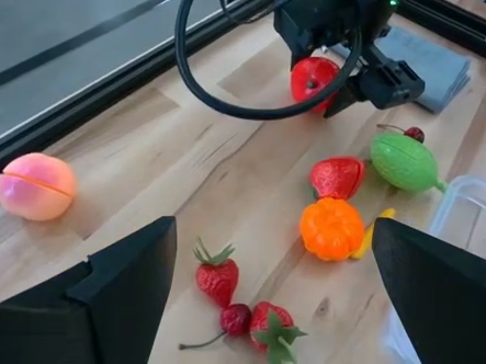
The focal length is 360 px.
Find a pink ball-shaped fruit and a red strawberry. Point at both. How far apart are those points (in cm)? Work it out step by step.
Pink ball-shaped fruit: pixel (35, 186), depth: about 25.8 cm
Red strawberry: pixel (217, 270), depth: about 25.9 cm
Gap across the image: about 14.6 cm
Depth gap = 25.9 - 25.8 = 0.1 cm
Straight-line distance = sqrt(gap across the image^2 + depth gap^2) = sqrt(14.6^2 + 0.1^2) = 14.6 cm
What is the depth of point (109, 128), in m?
0.35
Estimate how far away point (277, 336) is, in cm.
23.7
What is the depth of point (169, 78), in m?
0.40
